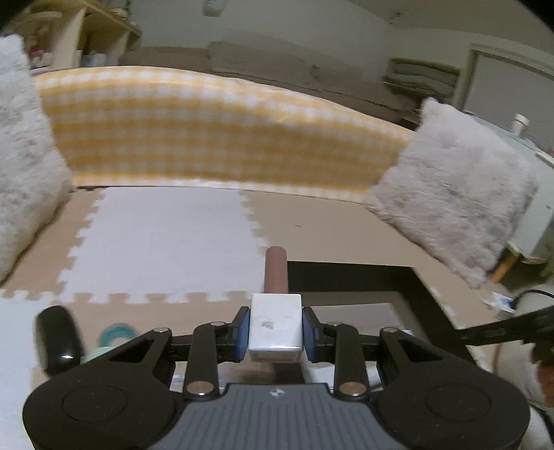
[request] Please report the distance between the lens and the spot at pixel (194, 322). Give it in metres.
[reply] 0.252
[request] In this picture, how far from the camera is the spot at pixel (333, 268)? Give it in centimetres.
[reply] 27.6
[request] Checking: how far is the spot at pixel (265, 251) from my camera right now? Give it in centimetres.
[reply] 37.9
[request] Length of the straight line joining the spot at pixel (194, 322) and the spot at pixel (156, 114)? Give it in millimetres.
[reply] 348
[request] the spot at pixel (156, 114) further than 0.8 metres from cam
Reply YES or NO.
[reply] NO
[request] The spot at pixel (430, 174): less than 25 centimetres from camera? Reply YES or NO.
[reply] NO
